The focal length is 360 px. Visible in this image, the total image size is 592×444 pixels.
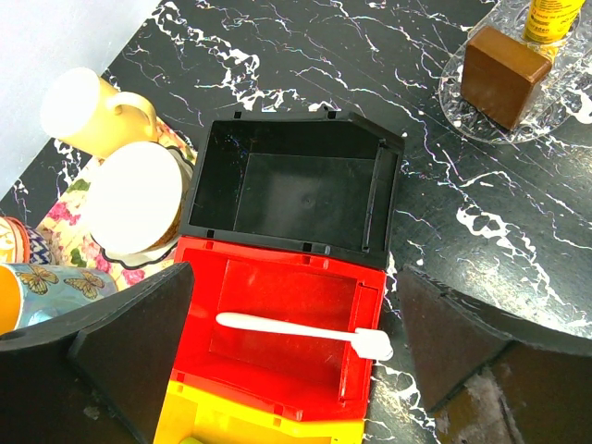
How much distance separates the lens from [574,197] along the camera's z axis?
0.297 metres

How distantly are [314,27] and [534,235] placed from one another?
32.2cm

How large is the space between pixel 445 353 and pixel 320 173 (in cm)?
28.7

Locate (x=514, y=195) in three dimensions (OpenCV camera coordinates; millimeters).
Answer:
(190, -26, 312)

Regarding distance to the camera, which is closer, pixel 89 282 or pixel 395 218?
pixel 395 218

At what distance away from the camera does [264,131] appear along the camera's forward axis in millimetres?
343

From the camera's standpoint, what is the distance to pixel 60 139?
369 mm

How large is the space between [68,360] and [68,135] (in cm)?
36.9

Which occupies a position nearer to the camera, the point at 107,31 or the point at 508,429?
the point at 508,429

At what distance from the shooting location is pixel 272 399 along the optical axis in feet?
0.900

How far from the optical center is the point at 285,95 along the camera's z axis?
16.22 inches

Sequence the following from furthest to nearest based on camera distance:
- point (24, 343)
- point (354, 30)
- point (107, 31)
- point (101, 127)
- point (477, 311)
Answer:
point (107, 31) → point (354, 30) → point (101, 127) → point (477, 311) → point (24, 343)

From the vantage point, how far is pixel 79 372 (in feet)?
0.237

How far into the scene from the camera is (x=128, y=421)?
9.3 cm

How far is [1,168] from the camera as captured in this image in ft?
1.700

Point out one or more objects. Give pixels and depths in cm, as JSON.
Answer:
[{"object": "toothbrush", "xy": [278, 326], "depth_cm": 32.5}]

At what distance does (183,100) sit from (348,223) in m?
0.275

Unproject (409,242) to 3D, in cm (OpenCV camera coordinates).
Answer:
(10.4, 1.6, 33.4)
